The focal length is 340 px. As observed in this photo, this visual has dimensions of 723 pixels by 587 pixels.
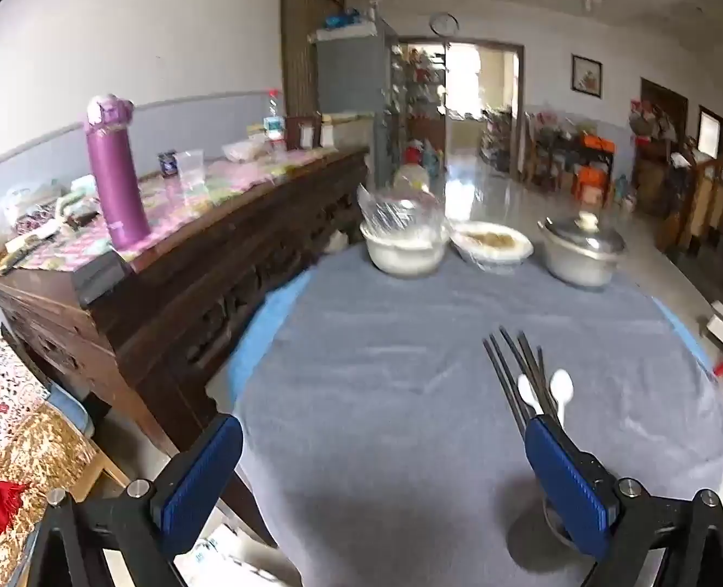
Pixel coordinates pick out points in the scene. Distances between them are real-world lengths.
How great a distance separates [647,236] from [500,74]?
9.730 ft

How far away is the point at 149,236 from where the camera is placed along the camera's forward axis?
0.397 metres

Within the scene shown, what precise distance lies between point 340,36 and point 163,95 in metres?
2.285

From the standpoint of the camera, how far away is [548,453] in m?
0.085

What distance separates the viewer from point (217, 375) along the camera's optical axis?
1.564 feet

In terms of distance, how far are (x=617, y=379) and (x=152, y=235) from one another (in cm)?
78.3

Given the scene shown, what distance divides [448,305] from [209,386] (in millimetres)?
494

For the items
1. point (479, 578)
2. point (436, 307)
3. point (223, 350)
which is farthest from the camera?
point (436, 307)

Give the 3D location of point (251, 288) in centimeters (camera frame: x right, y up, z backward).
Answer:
(-18.8, 1.0, -55.5)

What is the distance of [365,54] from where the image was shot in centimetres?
247.0

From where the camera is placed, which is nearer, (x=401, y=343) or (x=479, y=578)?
(x=479, y=578)

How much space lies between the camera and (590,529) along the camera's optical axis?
52 millimetres

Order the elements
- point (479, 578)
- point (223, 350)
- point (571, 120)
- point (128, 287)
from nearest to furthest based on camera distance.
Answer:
point (479, 578)
point (128, 287)
point (223, 350)
point (571, 120)

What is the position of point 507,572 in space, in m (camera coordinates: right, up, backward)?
(0.139, -0.268, -0.216)

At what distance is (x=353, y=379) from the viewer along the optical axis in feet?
1.626

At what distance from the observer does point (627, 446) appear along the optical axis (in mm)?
324

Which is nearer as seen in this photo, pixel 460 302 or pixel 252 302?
pixel 252 302

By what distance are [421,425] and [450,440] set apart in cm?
4.5

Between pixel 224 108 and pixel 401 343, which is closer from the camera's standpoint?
pixel 401 343

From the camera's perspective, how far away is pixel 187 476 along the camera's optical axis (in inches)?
2.82

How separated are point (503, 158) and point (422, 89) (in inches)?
60.39

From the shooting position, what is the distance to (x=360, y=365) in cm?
52.5

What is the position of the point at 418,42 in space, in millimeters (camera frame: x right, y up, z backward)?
(717, 3563, -3675)
